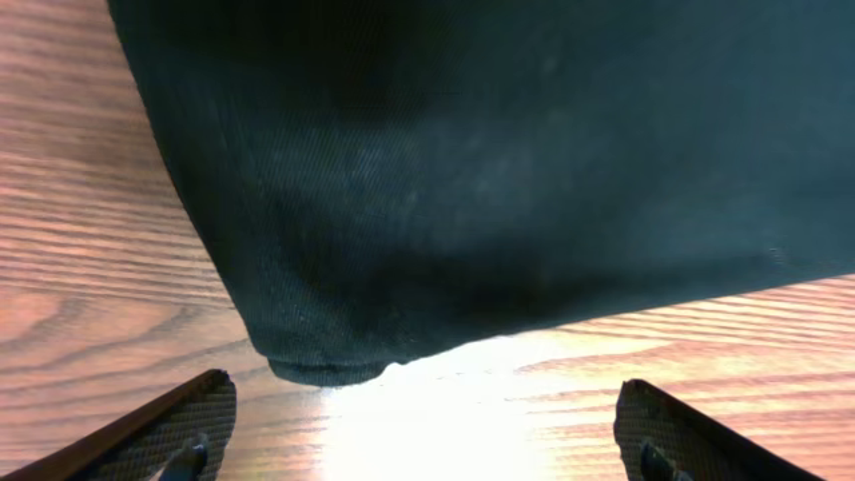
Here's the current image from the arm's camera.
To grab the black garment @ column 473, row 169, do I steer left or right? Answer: My answer: right.
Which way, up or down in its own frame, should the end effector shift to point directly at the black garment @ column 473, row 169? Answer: You'd move up.
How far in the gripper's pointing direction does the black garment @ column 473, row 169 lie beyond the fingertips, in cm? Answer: Approx. 2.9 cm.
